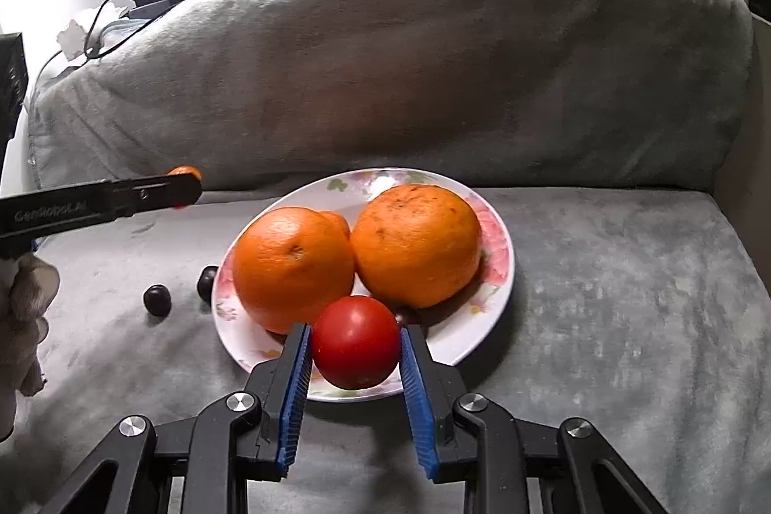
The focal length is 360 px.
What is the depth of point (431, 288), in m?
0.170
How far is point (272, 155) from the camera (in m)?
0.300
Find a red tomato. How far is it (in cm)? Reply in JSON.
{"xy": [357, 334], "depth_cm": 10.9}
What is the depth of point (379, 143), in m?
0.277
